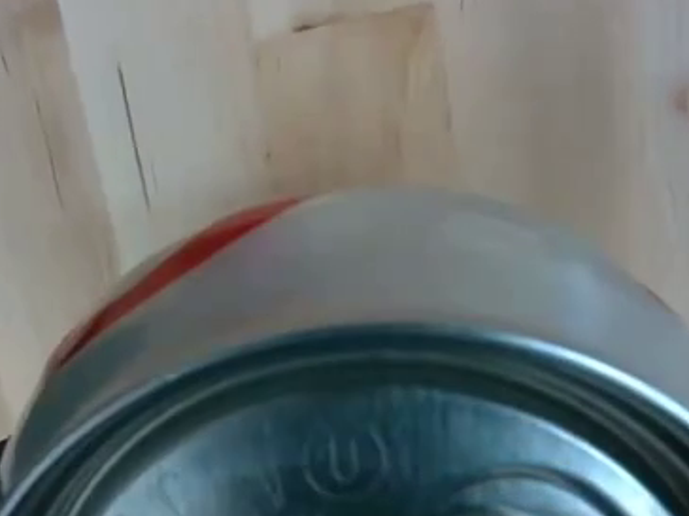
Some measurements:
depth of the can at 384,424 Answer: 5.1 cm.
